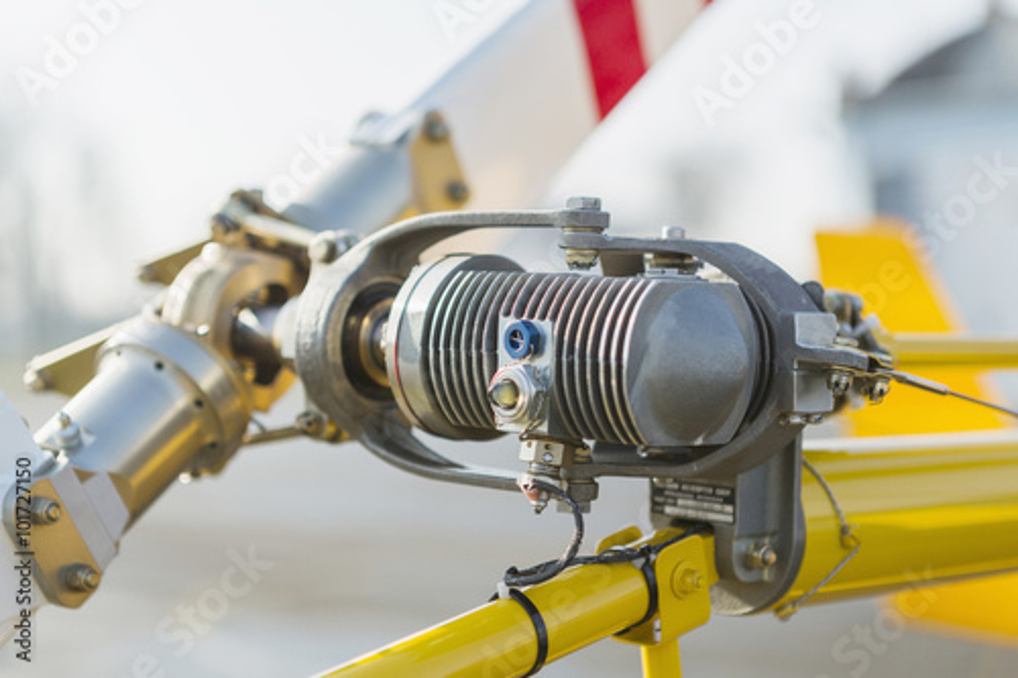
### Give your best guess for how wide the yellow painted metal arm seen at x=562, y=617 is.
3.9 centimetres.

### What is the real-world size of the finned metal cylinder seen at x=583, y=359 at its longest?
18.9 centimetres.

### what is distance between the finned metal cylinder seen at x=583, y=359 and the yellow painted metal arm seen at x=562, y=617
14.0 centimetres.

